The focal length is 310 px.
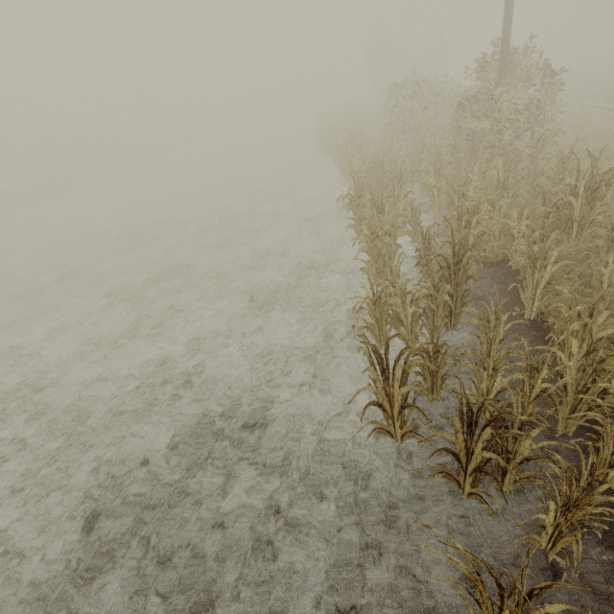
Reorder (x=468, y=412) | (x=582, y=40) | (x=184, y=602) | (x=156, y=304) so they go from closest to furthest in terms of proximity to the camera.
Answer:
(x=468, y=412)
(x=184, y=602)
(x=156, y=304)
(x=582, y=40)

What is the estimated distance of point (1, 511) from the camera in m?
4.50

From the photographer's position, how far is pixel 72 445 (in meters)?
5.22

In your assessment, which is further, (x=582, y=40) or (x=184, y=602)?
(x=582, y=40)

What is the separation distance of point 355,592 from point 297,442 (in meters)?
1.75

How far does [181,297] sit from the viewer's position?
344 inches

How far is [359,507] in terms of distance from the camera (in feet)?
11.8

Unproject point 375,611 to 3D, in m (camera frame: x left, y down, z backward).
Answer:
(-0.64, 2.85, -2.87)

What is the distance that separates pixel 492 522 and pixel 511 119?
11.6 metres

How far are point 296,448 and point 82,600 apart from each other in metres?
2.84

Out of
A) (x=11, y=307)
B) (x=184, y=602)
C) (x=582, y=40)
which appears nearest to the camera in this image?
(x=184, y=602)

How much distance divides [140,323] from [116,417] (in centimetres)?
309

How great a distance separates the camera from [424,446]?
399cm

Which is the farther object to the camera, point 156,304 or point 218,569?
point 156,304

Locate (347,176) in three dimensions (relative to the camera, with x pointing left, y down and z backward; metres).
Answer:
(-1.87, -6.02, -14.10)

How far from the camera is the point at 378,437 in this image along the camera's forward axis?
13.9ft

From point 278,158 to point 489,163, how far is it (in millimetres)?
20817

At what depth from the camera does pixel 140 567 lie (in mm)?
3566

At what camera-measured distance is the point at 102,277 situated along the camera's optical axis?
36.9 feet

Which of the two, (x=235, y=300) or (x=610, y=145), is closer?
(x=235, y=300)

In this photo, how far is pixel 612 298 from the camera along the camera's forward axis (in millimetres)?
4824
